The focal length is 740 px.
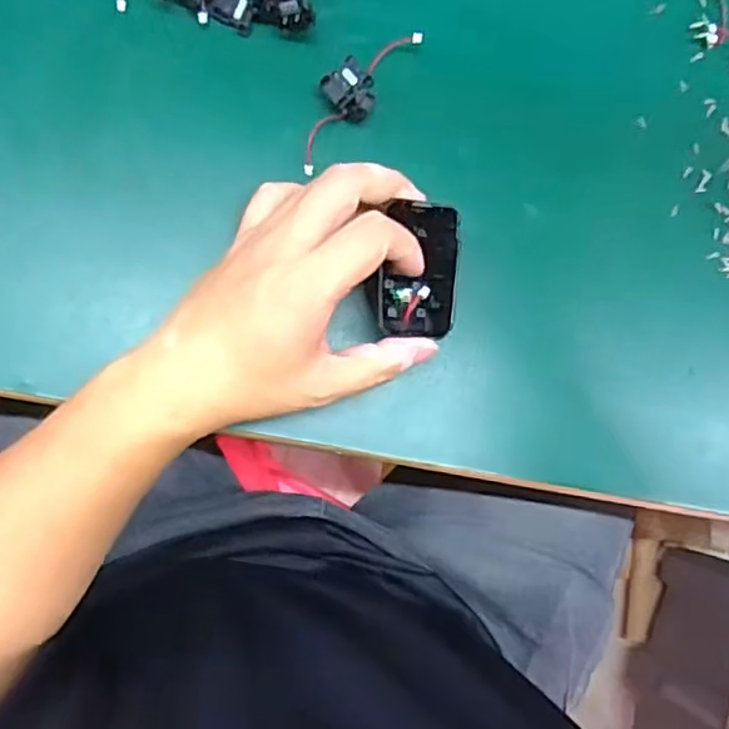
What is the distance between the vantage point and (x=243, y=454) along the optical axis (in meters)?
1.04

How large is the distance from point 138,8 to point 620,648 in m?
1.11

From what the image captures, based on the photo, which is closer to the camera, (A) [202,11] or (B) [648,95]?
(A) [202,11]

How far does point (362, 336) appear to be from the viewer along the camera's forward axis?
0.42 m

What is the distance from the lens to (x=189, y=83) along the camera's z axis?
40.7 centimetres

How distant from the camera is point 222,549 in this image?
500mm

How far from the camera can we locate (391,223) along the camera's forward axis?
348 mm

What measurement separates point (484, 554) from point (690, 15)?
0.37 m

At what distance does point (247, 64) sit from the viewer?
0.41 m

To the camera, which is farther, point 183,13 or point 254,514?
point 254,514

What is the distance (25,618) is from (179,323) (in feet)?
0.53

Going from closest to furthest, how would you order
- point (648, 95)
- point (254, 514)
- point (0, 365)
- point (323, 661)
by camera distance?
point (323, 661)
point (0, 365)
point (648, 95)
point (254, 514)

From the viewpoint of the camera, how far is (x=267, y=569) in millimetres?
472

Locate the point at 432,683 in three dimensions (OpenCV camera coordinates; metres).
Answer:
(0.031, 0.149, 0.343)

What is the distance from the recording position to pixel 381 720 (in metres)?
0.30

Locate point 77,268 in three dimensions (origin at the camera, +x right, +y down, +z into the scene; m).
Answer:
(-0.160, -0.052, 0.402)

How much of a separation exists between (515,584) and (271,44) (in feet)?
1.30

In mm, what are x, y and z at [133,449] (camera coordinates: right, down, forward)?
(-110, 40, 344)

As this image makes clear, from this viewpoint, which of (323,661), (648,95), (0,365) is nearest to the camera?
(323,661)

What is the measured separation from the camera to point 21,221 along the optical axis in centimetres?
39.8

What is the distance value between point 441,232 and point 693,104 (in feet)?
0.59

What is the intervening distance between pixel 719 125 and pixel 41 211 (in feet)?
1.28

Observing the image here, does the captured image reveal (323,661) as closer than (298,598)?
Yes
